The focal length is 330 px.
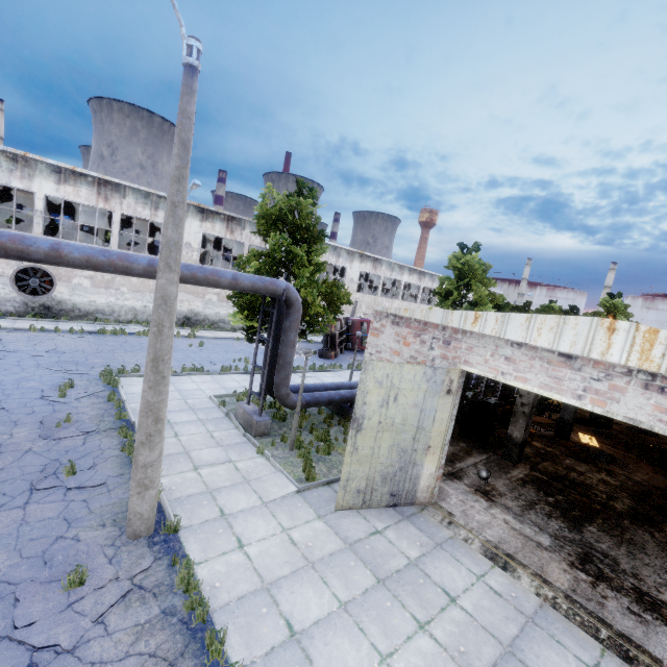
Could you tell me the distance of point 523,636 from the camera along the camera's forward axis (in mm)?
5922

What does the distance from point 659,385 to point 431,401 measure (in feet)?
13.9

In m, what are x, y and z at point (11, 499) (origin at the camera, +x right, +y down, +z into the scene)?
(-6.64, 3.43, 6.89)

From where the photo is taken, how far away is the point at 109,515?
6.94 meters

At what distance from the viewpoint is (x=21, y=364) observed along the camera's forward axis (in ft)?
46.0

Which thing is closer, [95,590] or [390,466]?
[95,590]

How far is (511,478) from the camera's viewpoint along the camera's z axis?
37.7 feet

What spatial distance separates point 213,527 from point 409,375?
549 cm

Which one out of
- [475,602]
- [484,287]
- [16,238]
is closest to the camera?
[475,602]

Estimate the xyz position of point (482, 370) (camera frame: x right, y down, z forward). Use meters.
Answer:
(3.67, 0.91, 8.24)

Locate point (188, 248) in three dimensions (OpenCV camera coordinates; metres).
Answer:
(-11.71, -6.84, 26.86)

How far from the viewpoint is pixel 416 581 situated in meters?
6.68

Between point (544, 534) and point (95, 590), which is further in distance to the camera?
point (544, 534)

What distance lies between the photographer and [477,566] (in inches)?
290

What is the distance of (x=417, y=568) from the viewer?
7004mm

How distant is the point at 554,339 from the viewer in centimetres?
686

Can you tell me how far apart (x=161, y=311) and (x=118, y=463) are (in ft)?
17.5

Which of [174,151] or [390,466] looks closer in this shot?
[174,151]

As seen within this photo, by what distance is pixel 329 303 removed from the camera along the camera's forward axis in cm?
1340

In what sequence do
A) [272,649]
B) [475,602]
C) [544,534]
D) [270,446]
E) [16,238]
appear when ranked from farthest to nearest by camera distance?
[270,446] → [544,534] → [16,238] → [475,602] → [272,649]

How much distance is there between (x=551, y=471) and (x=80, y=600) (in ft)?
47.2

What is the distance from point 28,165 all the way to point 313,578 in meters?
27.4

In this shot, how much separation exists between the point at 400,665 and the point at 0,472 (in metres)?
9.16
